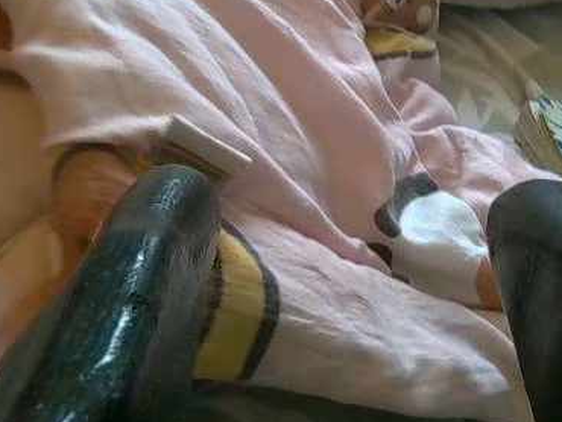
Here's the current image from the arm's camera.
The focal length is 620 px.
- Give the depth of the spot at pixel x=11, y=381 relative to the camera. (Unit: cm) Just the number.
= 6.2
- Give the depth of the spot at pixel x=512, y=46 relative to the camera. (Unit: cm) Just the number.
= 35.9
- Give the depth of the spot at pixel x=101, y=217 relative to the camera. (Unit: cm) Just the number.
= 12.7
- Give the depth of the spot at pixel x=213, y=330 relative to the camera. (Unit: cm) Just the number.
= 13.3
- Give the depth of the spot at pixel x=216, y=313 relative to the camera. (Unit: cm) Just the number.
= 13.3
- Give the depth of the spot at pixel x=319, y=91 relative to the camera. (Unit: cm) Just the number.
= 20.8
